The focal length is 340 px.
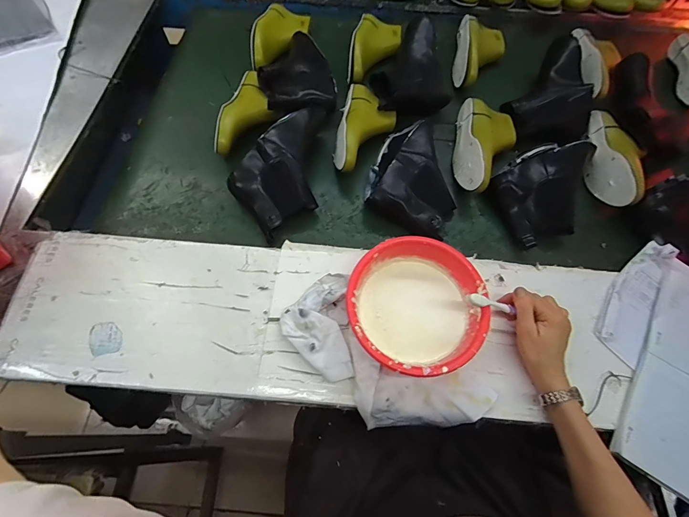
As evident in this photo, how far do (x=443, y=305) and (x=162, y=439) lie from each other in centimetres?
99.8

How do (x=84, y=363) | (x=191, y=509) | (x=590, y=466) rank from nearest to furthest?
(x=590, y=466)
(x=84, y=363)
(x=191, y=509)

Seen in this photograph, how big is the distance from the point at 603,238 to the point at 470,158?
0.935ft

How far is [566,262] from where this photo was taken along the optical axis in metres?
0.615

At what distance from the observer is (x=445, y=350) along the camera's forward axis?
0.483 meters

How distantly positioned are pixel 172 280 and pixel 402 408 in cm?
40.4

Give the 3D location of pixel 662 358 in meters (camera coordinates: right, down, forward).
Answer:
(0.469, 0.147, 0.501)

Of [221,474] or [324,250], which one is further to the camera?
[221,474]

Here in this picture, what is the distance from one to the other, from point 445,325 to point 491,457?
0.723 feet

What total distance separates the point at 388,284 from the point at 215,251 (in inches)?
11.38

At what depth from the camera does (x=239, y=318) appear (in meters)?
0.523

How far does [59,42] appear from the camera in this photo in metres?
0.776

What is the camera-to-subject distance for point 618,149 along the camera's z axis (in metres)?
0.641

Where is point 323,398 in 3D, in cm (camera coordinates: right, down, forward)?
(-3.0, 19.8, 48.0)

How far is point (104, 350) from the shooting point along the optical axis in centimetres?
50.0

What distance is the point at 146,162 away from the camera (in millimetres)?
706

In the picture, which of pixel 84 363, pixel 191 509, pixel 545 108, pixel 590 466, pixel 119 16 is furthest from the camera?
pixel 191 509

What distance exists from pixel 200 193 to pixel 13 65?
1.725 feet

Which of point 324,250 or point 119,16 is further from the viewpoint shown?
point 119,16

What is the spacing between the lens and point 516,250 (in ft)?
1.997

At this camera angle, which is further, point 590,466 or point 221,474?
point 221,474

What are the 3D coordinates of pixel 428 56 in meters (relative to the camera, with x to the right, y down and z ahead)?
(0.192, -0.461, 0.775)

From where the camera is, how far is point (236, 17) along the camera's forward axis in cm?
91.0
